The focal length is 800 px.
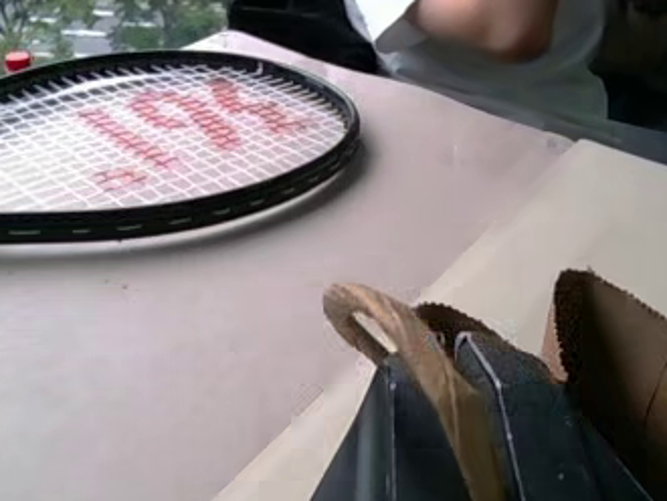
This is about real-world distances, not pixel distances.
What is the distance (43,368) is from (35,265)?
0.087m

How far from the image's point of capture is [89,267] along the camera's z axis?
456 millimetres

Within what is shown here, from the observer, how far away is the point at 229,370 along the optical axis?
1.309ft

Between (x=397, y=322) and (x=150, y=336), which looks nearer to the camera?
(x=397, y=322)

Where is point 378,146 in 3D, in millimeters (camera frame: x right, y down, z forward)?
(36, -79, 624)

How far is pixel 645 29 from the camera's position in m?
1.081

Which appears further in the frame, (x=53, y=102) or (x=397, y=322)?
(x=53, y=102)

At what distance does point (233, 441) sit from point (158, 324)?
9.1cm

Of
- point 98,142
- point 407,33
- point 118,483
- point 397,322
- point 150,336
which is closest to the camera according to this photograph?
point 397,322

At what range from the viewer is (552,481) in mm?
63

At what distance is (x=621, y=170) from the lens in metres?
0.618

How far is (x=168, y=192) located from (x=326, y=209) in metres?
0.103

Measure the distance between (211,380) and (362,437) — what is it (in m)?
0.329

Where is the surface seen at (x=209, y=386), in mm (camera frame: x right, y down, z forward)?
(-59, 67, 388)

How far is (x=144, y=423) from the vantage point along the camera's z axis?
1.192 ft

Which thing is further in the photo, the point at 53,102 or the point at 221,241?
the point at 53,102

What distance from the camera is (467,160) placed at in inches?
24.21

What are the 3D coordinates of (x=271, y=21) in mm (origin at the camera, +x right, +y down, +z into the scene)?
(-65, -249, 906)

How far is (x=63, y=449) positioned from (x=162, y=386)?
0.184ft

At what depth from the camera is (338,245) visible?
0.504 metres

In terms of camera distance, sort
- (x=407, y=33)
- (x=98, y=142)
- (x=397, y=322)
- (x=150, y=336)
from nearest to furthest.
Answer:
(x=397, y=322) → (x=150, y=336) → (x=98, y=142) → (x=407, y=33)

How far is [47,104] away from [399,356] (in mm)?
574

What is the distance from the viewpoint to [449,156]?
2.032 ft
